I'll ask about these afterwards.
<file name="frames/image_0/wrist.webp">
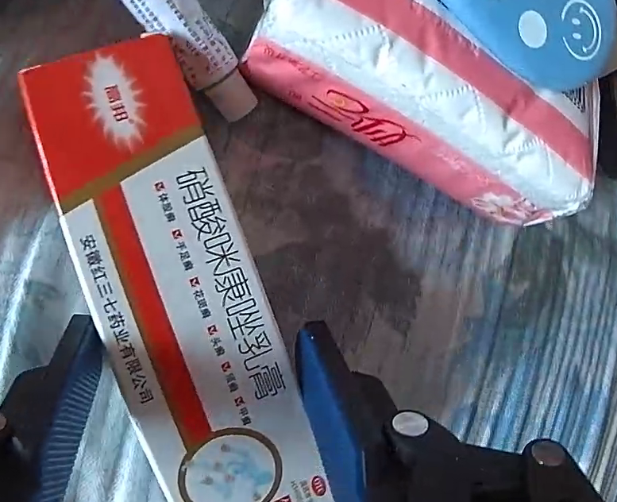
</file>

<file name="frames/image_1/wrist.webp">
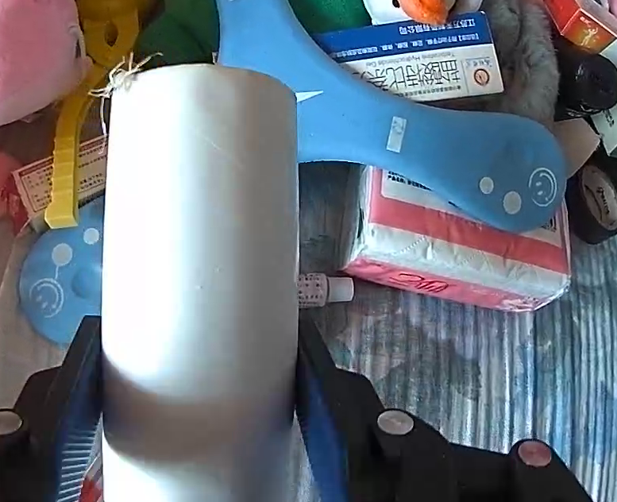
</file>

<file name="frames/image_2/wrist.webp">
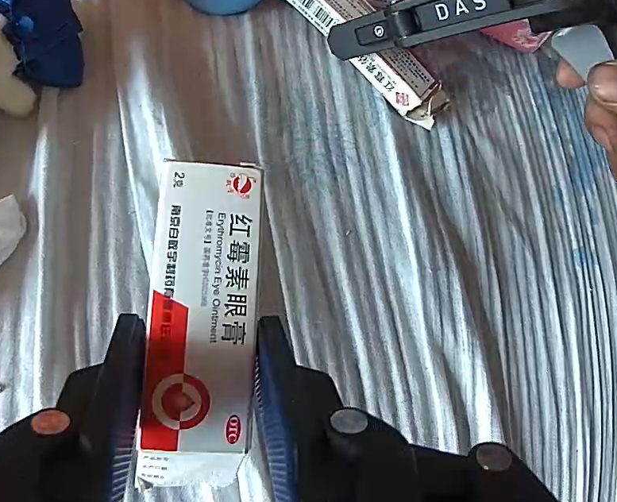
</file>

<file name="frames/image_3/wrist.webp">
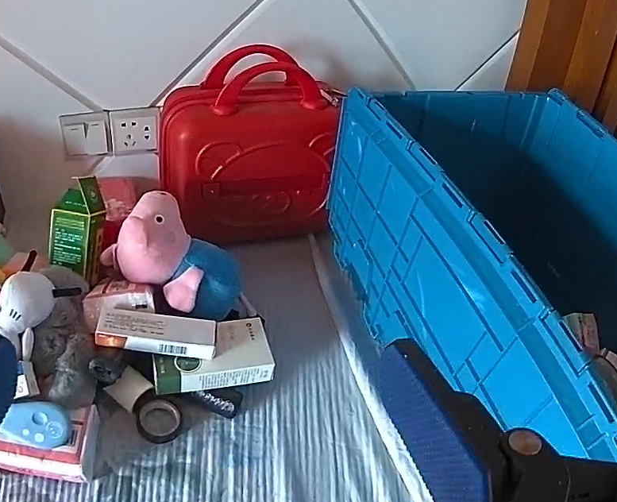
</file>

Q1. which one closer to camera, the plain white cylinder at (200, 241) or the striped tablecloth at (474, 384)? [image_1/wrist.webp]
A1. The plain white cylinder

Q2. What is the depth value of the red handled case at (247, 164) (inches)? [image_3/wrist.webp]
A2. ~26 in

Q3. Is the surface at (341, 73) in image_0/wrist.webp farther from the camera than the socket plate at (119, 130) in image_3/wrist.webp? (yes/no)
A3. No

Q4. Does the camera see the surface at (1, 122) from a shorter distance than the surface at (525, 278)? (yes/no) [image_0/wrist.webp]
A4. Yes

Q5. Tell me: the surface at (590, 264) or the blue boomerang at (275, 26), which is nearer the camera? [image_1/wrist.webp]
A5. The blue boomerang at (275, 26)

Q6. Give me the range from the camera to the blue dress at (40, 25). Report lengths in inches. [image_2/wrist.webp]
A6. ~7 in

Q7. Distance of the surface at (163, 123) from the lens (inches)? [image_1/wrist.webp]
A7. ~3 in

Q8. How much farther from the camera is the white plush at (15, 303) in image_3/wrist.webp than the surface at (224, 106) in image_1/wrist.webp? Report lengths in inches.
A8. 14 in

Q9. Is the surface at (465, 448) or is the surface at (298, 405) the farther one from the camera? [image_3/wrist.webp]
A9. The surface at (298, 405)

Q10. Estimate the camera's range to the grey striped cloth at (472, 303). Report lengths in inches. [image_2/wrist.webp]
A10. ~9 in

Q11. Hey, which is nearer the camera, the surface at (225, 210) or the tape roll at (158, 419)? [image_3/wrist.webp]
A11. The tape roll at (158, 419)

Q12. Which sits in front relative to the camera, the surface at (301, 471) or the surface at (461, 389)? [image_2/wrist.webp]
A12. The surface at (301, 471)

